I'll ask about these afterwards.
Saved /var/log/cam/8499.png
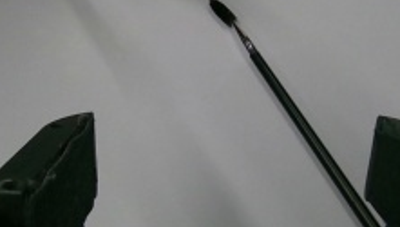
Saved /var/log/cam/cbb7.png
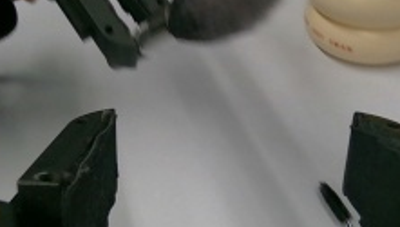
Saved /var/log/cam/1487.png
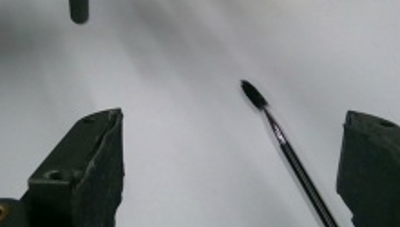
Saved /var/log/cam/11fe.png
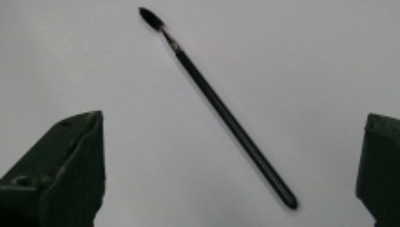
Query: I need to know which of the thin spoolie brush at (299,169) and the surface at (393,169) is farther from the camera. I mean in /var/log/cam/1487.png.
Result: The thin spoolie brush at (299,169).
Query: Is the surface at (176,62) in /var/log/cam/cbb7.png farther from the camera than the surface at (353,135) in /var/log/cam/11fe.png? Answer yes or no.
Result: Yes.
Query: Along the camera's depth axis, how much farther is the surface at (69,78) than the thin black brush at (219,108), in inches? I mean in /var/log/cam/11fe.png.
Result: Roughly 1.5 inches.
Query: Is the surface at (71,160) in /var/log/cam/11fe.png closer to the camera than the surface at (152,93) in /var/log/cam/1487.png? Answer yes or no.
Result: Yes.
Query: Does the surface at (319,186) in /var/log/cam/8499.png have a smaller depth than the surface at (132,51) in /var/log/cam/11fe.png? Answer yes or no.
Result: Yes.
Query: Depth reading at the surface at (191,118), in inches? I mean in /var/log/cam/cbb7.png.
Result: Roughly 11.5 inches.
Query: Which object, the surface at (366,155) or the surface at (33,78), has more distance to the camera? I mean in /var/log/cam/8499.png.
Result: The surface at (33,78).
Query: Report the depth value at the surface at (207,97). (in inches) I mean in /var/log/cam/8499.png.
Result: Roughly 8.3 inches.
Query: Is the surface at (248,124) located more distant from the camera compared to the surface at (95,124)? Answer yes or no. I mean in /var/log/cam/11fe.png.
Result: Yes.
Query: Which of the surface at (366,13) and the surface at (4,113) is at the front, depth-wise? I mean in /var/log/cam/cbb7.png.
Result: The surface at (366,13).
